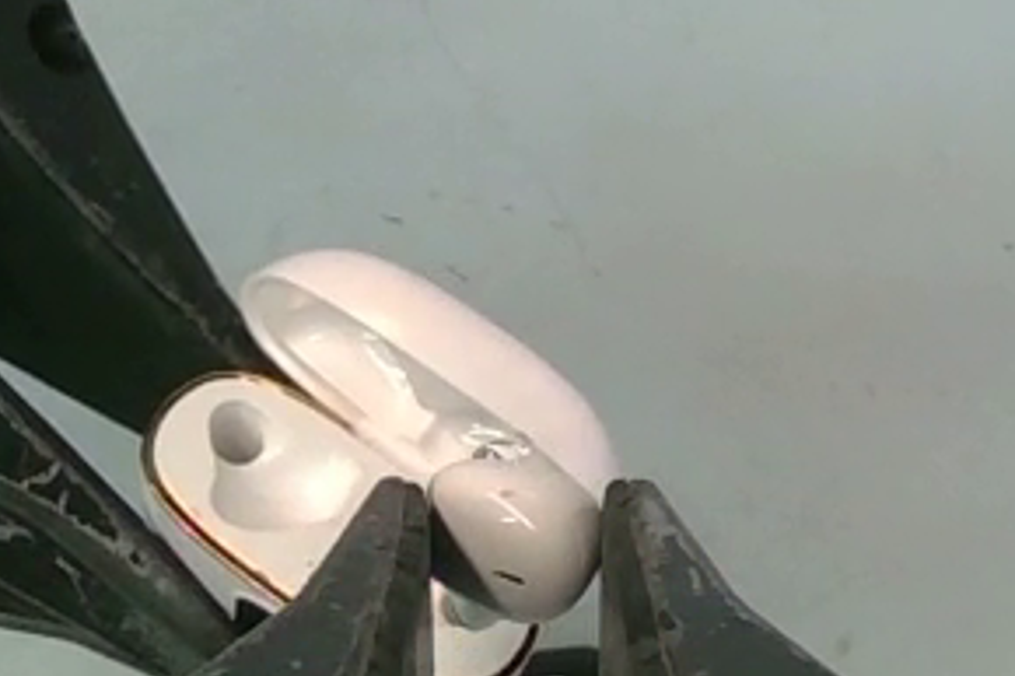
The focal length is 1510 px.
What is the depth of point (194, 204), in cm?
51.7
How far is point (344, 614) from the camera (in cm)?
10.7
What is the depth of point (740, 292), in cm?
56.3
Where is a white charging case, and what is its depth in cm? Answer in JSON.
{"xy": [267, 453], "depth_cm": 18.1}
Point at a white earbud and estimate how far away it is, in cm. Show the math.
Location: (516, 516)
Edge pixels: (508, 458), (524, 622)
Span in pixels = sqrt((524 - 508)**2 + (622 - 458)**2) = 165 px
True span ~ 1.7 cm
Depth = focal length * true span / span in pixels = 1510 * 1.7 / 165 = 15.6 cm
